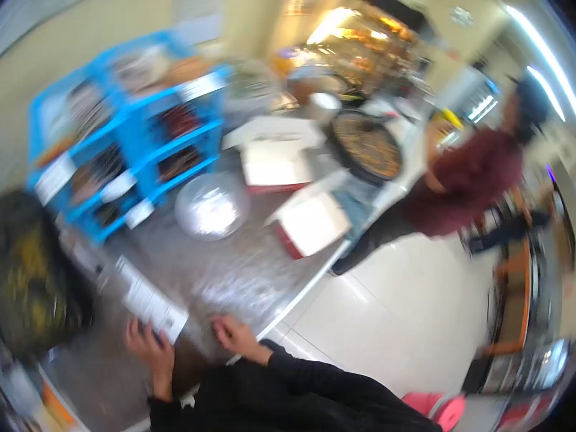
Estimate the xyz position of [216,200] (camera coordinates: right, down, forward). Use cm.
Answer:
(-18.3, -4.0, 54.7)

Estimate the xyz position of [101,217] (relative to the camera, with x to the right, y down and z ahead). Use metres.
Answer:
(-0.476, 0.005, 0.423)

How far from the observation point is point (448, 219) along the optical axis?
119.9 centimetres

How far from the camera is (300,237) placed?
557mm

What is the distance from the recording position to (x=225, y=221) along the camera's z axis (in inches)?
21.45

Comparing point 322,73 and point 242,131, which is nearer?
point 242,131

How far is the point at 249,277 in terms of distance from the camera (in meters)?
0.55

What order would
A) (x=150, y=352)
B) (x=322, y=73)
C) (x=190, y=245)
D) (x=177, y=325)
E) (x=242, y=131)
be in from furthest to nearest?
(x=322, y=73) > (x=242, y=131) > (x=190, y=245) > (x=177, y=325) > (x=150, y=352)

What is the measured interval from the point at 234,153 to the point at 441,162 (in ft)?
2.28

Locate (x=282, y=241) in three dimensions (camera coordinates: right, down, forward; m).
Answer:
(-0.016, 0.070, 0.603)

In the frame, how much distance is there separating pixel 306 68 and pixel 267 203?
21.94 inches

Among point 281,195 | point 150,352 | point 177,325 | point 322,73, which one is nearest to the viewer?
point 150,352

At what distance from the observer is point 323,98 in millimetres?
731

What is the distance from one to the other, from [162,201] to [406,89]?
1.70m

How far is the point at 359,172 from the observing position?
776 millimetres

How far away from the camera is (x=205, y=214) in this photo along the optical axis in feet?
1.74

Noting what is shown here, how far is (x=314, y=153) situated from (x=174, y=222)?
0.47 m

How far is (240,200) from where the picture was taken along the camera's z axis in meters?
0.57

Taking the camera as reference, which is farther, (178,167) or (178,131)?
(178,167)

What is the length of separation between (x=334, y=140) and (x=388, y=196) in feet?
1.05

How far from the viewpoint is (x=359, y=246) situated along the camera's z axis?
123.8 cm

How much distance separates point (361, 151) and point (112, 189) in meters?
0.81

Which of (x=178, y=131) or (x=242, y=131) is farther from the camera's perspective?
(x=242, y=131)
